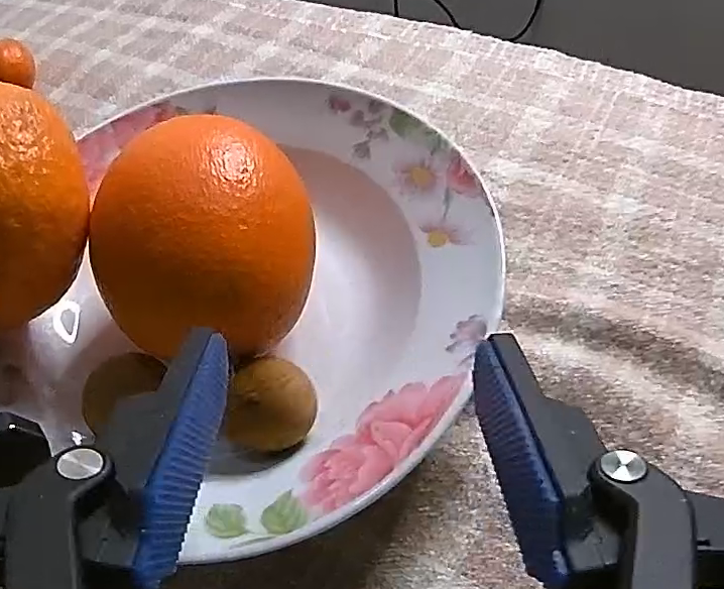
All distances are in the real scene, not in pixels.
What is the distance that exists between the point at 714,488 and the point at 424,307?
3.99 inches

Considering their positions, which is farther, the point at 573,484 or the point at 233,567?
the point at 233,567

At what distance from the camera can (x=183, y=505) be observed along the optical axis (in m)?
0.090

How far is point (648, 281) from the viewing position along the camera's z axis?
19.7 centimetres

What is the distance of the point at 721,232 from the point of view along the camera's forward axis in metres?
0.205

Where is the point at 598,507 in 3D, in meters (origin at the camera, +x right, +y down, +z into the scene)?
(0.033, 0.031, 0.080)

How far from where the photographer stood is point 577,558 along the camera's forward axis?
7.3 centimetres

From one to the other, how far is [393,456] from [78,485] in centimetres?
7.9

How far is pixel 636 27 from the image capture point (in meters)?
0.496

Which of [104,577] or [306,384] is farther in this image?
[306,384]

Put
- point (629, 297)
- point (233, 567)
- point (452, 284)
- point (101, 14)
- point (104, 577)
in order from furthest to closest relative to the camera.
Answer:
point (101, 14) > point (629, 297) > point (452, 284) > point (233, 567) > point (104, 577)

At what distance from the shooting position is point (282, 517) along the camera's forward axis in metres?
0.134

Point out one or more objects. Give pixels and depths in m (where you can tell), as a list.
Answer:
- white floral plate [423,278]: 0.183 m
- brown fruits [122,389]

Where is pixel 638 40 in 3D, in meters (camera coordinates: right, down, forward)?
(0.263, -0.227, 0.505)

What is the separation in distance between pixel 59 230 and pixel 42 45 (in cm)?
27.8

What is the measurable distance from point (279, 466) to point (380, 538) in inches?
1.30

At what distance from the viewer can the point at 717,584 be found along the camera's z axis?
72 millimetres

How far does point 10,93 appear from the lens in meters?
0.141
